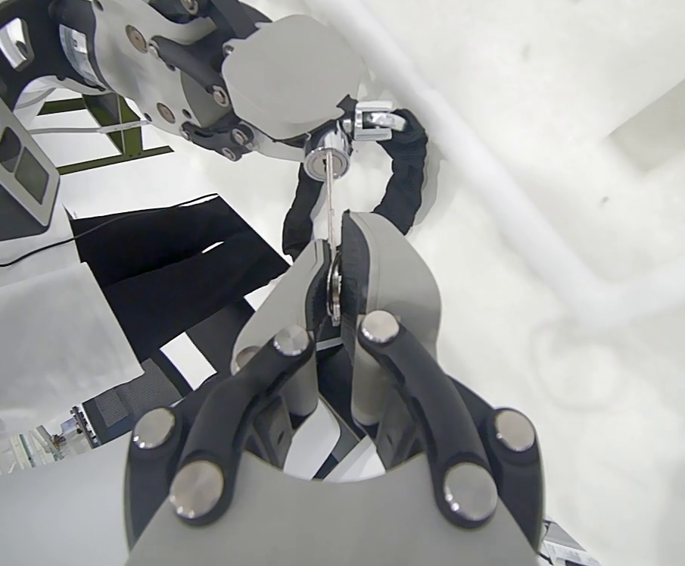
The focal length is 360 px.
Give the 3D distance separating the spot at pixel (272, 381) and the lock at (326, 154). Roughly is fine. about 10 cm
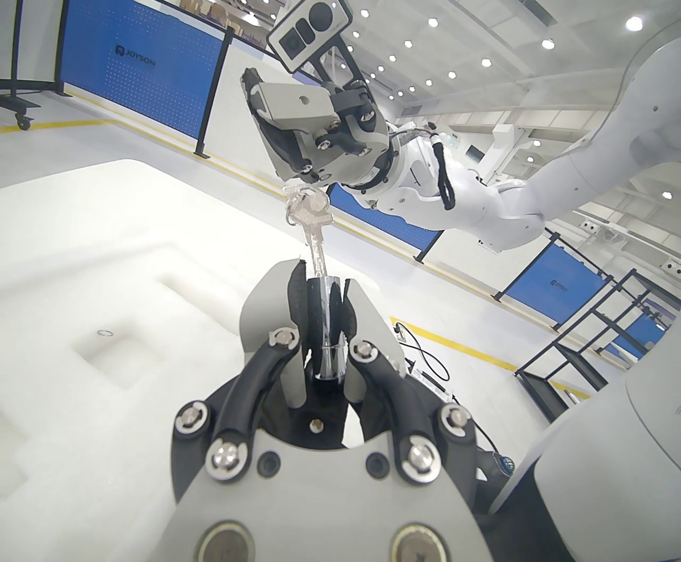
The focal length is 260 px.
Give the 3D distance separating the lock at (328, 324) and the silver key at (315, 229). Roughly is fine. about 5 cm
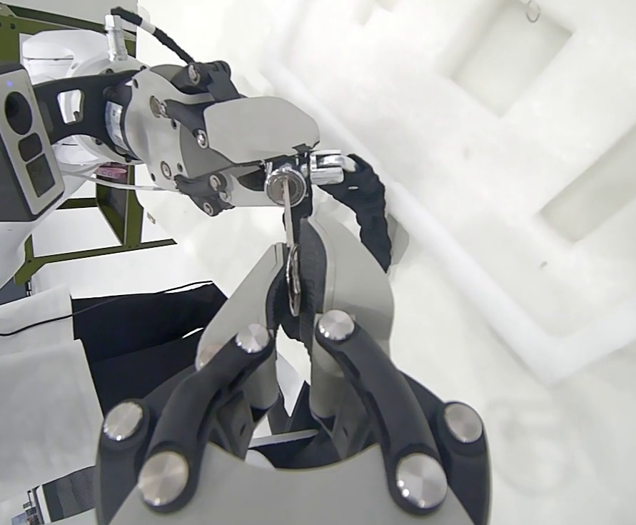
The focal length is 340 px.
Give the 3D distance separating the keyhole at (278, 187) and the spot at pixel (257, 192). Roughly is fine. about 3 cm
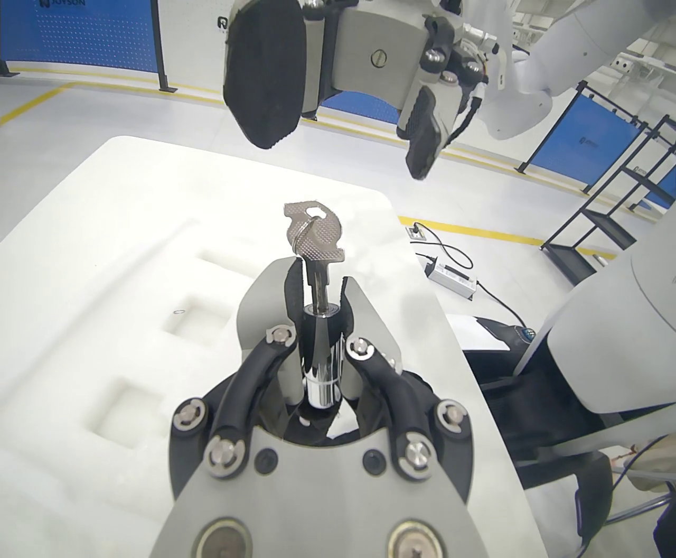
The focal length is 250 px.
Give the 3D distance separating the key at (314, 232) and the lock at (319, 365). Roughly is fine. about 6 cm
